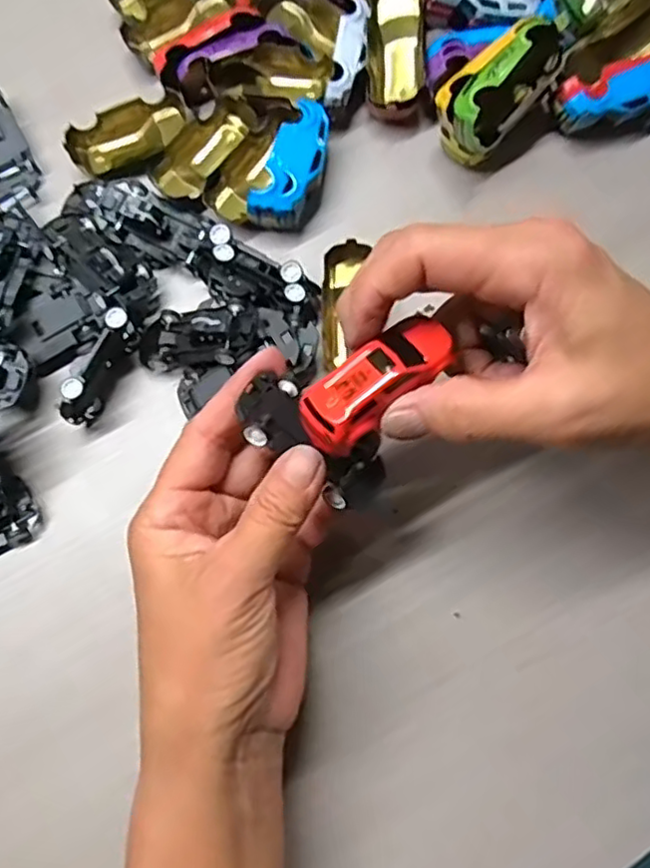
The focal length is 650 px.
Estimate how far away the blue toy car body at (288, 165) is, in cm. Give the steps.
Opposite edges: (317, 102), (269, 229)
Actual size ≈ 6.9 cm
Apparent size = √((317 − 269)² + (229 − 102)²) = 136 px
Depth = focal length × actual size / apparent size = 650 × 6.9 / 136 = 33.0 cm
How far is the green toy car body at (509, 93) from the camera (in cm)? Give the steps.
Opposite edges: (554, 24), (443, 148)
Actual size ≈ 7.9 cm
Apparent size = √((554 − 443)² + (148 − 24)²) = 166 px
Depth = focal length × actual size / apparent size = 650 × 7.9 / 166 = 30.9 cm
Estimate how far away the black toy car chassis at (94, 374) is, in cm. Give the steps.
Opposite edges: (126, 309), (68, 423)
Actual size ≈ 6.1 cm
Apparent size = √((126 − 68)² + (423 − 309)²) = 128 px
Depth = focal length × actual size / apparent size = 650 × 6.1 / 128 = 31.0 cm
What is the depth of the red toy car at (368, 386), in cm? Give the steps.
Opposite edges: (308, 436), (448, 331)
Actual size ≈ 6.4 cm
Apparent size = √((448 − 308)² + (436 − 331)²) = 175 px
Depth = focal length × actual size / apparent size = 650 × 6.4 / 175 = 23.8 cm
